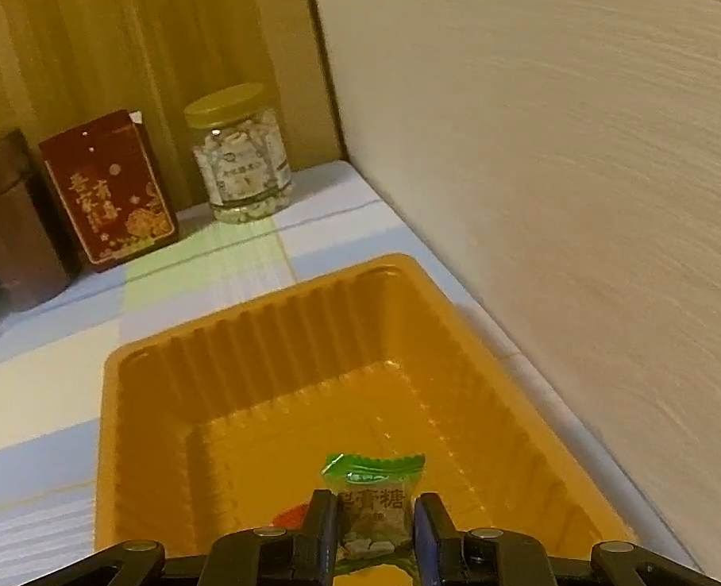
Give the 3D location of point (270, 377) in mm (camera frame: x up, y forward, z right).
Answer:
(-56, 390, -60)

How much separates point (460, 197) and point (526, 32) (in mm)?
174

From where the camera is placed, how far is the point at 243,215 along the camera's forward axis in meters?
0.647

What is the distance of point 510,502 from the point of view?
0.262 m

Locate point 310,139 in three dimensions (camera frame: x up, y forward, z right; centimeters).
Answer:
(19.6, 73.7, -6.4)

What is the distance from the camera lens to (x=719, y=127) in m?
0.165

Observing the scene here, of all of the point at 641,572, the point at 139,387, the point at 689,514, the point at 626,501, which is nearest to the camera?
the point at 641,572

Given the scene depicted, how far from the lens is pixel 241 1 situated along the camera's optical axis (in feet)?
2.061

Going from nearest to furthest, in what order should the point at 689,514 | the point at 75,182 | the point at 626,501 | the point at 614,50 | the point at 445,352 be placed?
the point at 614,50
the point at 689,514
the point at 626,501
the point at 445,352
the point at 75,182

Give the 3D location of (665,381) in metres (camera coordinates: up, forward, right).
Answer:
(-0.037, 0.239, 0.136)

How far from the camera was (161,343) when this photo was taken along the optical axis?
1.204ft

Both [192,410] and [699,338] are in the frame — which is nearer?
[699,338]

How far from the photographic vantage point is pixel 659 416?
24.8 cm

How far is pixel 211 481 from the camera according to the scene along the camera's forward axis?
341 millimetres

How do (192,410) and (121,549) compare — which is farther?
(192,410)

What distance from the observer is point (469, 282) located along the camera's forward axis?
464 mm

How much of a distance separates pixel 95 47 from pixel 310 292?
45.5 cm

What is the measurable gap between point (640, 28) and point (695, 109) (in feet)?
0.124

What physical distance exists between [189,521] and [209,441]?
6.6cm

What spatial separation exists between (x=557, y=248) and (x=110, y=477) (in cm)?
26.2

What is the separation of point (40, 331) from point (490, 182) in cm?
47.3

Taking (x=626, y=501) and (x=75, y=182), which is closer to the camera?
(x=626, y=501)

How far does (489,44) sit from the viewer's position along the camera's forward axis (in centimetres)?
30.3
